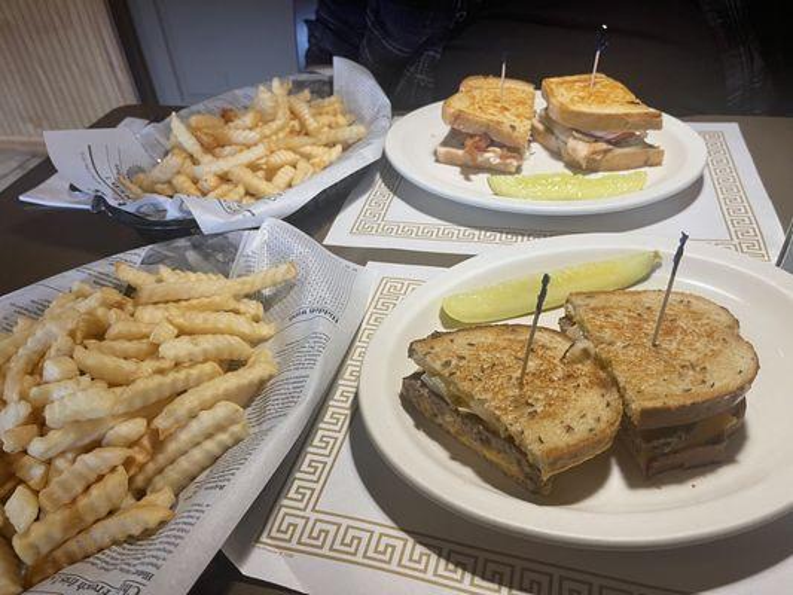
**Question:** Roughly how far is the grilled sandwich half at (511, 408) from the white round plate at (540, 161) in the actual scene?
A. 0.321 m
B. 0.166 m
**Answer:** A

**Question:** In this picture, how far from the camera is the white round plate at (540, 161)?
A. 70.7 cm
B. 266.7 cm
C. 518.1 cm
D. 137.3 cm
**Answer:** A

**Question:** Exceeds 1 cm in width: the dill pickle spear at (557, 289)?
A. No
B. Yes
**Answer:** B

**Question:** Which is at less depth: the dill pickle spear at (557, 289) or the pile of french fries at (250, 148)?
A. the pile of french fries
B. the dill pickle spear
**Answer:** B

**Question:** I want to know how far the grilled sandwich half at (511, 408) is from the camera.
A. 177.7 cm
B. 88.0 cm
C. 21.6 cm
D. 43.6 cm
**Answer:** D

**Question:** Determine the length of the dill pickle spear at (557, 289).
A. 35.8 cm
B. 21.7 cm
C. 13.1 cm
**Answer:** C

